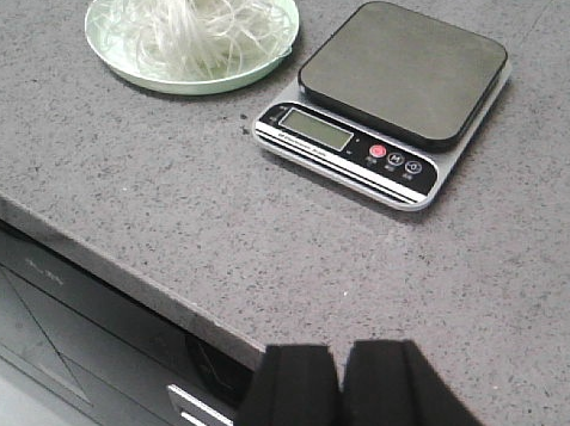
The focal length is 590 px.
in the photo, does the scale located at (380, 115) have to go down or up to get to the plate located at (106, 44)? up
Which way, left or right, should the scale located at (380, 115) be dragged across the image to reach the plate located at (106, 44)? left
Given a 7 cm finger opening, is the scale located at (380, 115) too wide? yes
